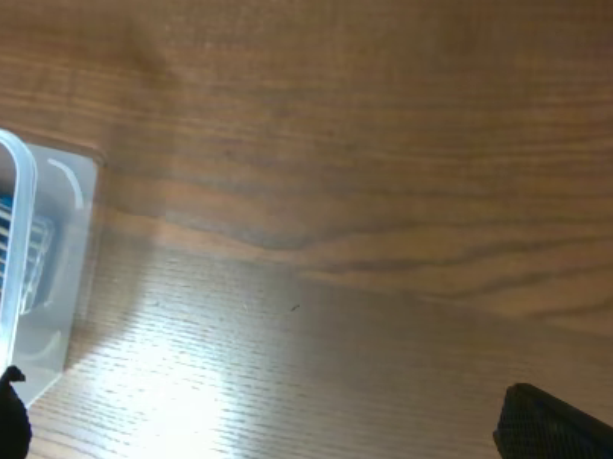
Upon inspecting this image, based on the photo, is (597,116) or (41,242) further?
(41,242)

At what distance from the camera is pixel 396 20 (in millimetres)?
304

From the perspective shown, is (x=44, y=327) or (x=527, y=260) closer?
(x=527, y=260)

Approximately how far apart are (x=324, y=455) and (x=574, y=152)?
0.810 ft

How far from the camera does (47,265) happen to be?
330 millimetres

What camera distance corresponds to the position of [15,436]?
0.285ft

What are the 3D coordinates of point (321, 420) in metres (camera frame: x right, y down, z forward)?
(0.010, 0.129, 0.331)

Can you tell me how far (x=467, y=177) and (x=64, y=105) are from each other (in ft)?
0.87

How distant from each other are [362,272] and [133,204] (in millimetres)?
159

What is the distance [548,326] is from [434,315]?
6.8 cm

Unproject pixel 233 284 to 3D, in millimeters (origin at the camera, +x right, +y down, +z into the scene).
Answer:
(-49, 37, 325)

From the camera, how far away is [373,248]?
0.32 metres

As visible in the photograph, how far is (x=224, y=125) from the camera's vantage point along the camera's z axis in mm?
315

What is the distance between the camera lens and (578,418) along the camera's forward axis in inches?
3.20

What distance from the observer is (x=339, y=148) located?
1.026ft

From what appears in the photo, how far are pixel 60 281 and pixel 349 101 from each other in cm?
23.1

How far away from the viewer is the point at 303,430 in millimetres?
333

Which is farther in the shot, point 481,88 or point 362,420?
point 362,420

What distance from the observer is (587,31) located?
29.9 centimetres

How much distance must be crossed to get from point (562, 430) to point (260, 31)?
0.934ft

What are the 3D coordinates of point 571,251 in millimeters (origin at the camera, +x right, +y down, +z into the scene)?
(158, 14, 311)
